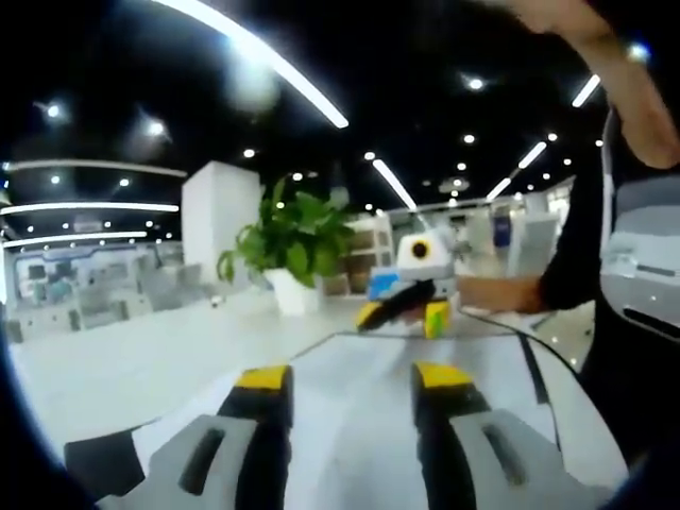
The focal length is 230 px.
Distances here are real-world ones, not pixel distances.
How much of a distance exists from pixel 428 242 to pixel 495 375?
18.9 centimetres

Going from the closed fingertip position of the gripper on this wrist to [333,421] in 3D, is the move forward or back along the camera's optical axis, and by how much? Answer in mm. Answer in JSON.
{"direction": "forward", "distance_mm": 35}

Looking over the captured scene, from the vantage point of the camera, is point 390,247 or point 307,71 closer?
point 390,247

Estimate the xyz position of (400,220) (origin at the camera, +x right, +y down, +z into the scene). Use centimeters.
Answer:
(120.8, -95.5, 522.6)

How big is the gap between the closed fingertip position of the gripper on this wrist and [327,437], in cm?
9.1

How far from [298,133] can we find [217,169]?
4.348ft

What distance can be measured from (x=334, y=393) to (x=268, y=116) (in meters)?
3.118

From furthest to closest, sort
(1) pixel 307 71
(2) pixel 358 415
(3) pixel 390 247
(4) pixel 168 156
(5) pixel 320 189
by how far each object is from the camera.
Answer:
(5) pixel 320 189 > (4) pixel 168 156 > (1) pixel 307 71 > (3) pixel 390 247 > (2) pixel 358 415

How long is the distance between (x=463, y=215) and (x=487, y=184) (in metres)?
0.968

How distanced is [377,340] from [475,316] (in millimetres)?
192

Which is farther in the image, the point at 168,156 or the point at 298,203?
the point at 168,156

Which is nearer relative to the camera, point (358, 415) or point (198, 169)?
point (358, 415)

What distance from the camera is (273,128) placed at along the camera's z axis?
2.640m

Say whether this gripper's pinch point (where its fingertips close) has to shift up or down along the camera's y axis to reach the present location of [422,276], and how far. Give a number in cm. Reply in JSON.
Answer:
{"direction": "up", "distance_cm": 2.8}

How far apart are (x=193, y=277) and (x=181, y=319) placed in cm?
169.4

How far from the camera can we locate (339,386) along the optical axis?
0.219 m

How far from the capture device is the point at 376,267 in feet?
2.244

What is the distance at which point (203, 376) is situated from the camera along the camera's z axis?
0.235 meters

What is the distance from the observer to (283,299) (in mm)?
595

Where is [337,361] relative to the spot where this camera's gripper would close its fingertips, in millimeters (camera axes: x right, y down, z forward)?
(-13, 86, 159)

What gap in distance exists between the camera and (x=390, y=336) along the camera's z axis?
35.3 centimetres

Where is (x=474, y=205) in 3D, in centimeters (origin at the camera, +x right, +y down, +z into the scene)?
(295.2, -129.9, 464.1)

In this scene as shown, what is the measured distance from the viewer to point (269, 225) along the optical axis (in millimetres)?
517

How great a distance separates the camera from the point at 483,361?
0.684 feet

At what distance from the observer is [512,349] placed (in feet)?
0.697

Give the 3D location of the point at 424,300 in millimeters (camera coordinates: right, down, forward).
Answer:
(104, 55, 298)

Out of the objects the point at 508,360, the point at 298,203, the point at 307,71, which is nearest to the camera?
the point at 508,360
